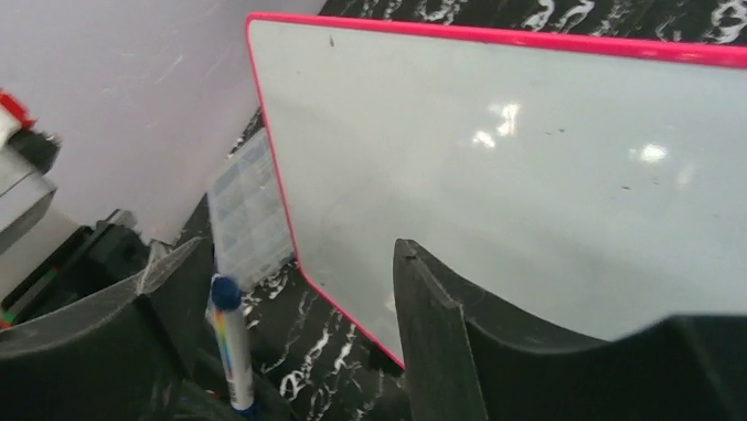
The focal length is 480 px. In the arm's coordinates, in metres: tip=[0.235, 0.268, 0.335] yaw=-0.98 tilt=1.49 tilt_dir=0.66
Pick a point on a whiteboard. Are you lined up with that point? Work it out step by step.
Whiteboard: pixel (576, 159)
Spot straight below the gripper: (580, 396)
Gap right in the picture ≈ 0.073 m
Gap up in the picture ≈ 0.050 m
Picture right, in the arm's axes = (cos(yaw), sin(yaw)) = (cos(-0.98), sin(-0.98)) = (0.557, -0.830)
Picture up, in the arm's axes = (-sin(yaw), cos(yaw)) = (0.830, 0.557)
Move = gap right * picture right + gap up * picture up = 0.073 * (0.557, -0.830) + 0.050 * (0.830, 0.557) = (0.082, -0.033) m
New position = tip + move = (0.235, 0.268) + (0.082, -0.033) = (0.317, 0.235) m
Length of the move = sqrt(0.082^2 + (-0.033)^2) = 0.088 m
Lined up (within 0.02 m)? 0.088 >= 0.02, so no
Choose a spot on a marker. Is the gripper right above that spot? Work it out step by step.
Marker: pixel (237, 362)
Spot straight below the gripper: (580, 396)
Gap right in the picture ≈ -0.086 m
Gap up in the picture ≈ -0.010 m, after correcting for the viewing angle (in raw pixels, the point is above the landing spot)
Picture right, in the arm's axes = (cos(yaw), sin(yaw)) = (cos(-0.98), sin(-0.98)) = (0.557, -0.830)
Picture up, in the arm's axes = (-sin(yaw), cos(yaw)) = (0.830, 0.557)
Move = gap right * picture right + gap up * picture up = -0.086 * (0.557, -0.830) + (-0.010) * (0.830, 0.557) = (-0.056, 0.066) m
New position = tip + move = (0.235, 0.268) + (-0.056, 0.066) = (0.179, 0.334) m
Length of the move = sqrt((-0.056)^2 + 0.066^2) = 0.087 m
Lined up (within 0.02 m)? 0.087 >= 0.02, so no
